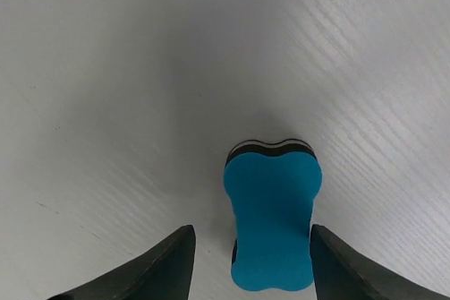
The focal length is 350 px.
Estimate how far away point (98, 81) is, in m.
0.145
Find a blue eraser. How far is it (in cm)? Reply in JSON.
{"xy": [272, 180], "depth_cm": 13.9}
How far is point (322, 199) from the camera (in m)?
0.164
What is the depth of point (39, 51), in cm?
14.1
